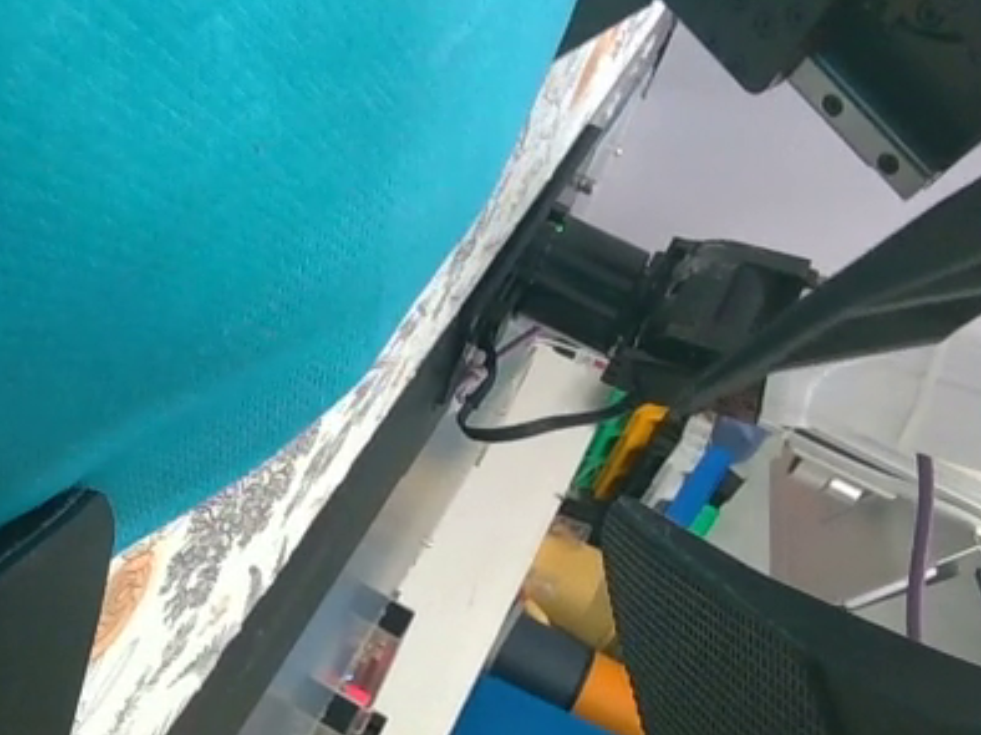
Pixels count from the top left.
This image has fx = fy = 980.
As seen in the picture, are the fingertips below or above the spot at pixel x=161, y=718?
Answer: Above
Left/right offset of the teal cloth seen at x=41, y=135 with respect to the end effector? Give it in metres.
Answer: Left: 0.026 m
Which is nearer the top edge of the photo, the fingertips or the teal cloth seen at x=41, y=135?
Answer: The teal cloth seen at x=41, y=135
